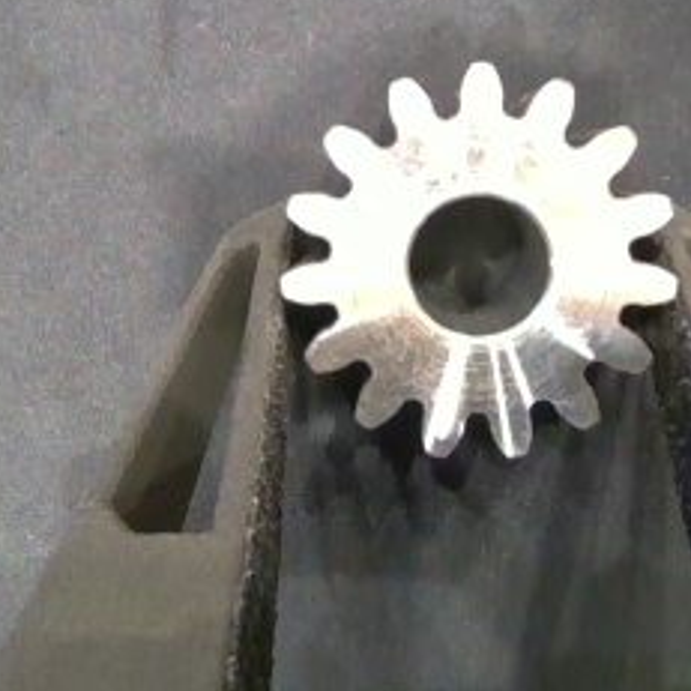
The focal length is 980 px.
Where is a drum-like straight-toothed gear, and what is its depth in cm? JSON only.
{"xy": [483, 276], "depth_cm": 12.0}
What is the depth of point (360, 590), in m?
0.134
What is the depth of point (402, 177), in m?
0.104
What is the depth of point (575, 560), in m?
0.133
